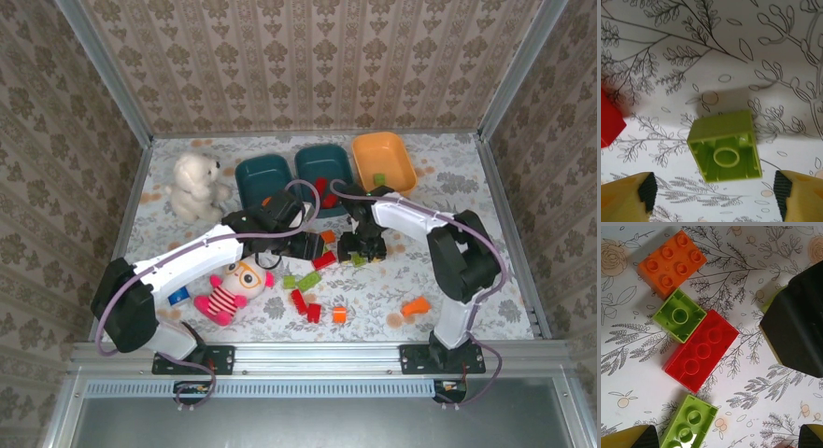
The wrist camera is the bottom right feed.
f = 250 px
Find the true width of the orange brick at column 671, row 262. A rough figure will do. 31 millimetres
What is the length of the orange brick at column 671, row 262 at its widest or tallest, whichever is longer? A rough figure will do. 49 millimetres
